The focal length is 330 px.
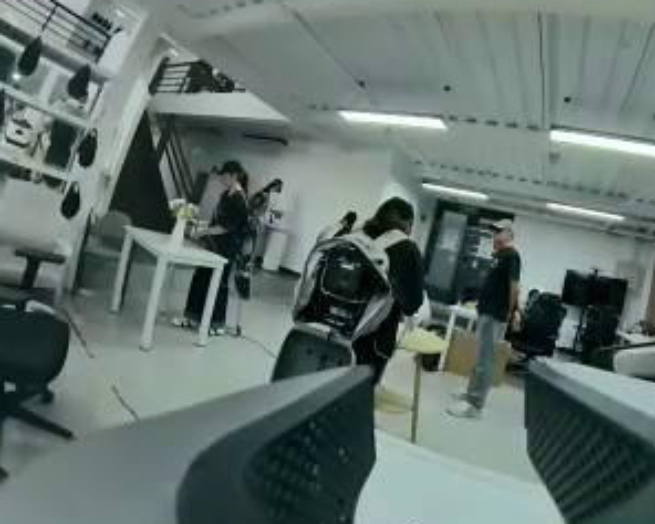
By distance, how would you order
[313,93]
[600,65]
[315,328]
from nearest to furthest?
[315,328], [600,65], [313,93]

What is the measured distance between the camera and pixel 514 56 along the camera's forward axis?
1897 millimetres

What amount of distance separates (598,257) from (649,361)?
459.1 centimetres

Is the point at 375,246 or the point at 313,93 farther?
the point at 313,93

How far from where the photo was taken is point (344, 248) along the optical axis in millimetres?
1374

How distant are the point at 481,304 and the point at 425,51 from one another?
2.23m

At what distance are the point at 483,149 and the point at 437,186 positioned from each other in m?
0.84

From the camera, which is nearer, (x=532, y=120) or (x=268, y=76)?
(x=532, y=120)

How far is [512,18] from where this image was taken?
154.6cm

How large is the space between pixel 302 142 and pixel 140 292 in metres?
2.85

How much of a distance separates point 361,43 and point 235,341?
2878 mm

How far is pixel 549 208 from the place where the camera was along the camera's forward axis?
3775 millimetres

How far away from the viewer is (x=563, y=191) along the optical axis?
11.857 feet

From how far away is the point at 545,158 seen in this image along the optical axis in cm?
330.3

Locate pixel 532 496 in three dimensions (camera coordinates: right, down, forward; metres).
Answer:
(0.383, 0.525, 0.569)

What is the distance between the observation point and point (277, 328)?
12.615 feet

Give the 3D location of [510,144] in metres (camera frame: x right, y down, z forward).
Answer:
(2.081, -1.356, 3.334)

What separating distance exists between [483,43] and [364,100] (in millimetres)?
1989

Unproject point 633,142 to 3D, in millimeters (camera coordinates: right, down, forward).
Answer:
(2208, -833, 1666)

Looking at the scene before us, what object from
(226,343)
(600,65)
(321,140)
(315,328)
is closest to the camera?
(315,328)

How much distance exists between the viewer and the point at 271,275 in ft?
17.34

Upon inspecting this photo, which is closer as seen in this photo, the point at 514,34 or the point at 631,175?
the point at 514,34

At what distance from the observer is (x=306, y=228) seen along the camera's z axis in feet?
15.54
